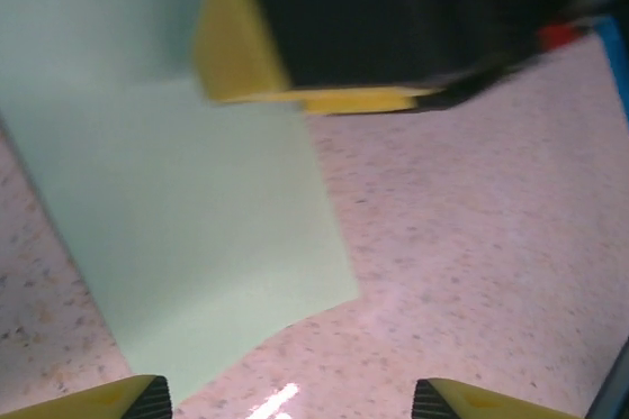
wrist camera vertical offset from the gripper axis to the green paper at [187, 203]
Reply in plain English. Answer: In the gripper's frame, the green paper at [187, 203]'s up/down displacement from the approach line is 9 millimeters up.
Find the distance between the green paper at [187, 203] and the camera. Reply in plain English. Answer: Measured from the camera, the green paper at [187, 203] is 166 millimeters away.
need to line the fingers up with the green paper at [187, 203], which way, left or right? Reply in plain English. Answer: The side of the gripper that the green paper at [187, 203] is on is the left.
